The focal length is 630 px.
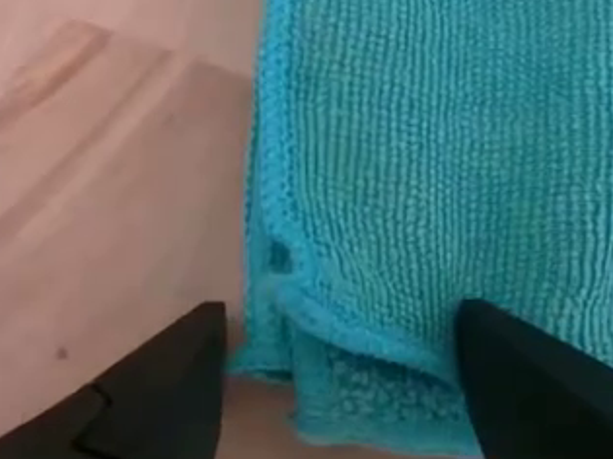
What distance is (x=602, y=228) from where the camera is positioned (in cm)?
11.2

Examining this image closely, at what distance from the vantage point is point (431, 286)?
111 millimetres

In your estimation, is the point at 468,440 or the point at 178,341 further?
the point at 468,440

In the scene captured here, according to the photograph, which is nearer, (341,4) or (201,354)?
(201,354)

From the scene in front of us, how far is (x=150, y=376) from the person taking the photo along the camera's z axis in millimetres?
76

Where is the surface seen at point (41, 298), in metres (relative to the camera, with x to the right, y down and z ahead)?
(-0.047, 0.012, 0.111)

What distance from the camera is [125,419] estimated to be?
65mm

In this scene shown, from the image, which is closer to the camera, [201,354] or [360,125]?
[201,354]

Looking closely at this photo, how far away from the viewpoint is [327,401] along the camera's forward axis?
0.11 m

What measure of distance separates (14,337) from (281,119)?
0.06m

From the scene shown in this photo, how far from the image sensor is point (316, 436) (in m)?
0.10

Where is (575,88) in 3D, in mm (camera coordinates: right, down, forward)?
(50, -26, 117)

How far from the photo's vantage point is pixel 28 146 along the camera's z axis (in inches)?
4.57

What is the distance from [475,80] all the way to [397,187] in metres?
0.03

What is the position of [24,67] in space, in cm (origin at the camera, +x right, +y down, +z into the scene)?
(-5.4, -3.1, 11.9)

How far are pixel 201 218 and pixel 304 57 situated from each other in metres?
0.04

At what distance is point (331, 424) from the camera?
0.347ft

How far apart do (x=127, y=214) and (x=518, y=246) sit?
0.231 ft

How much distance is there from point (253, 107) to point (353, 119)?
18 mm

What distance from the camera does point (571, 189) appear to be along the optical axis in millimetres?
113

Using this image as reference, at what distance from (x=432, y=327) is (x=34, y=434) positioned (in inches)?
2.68
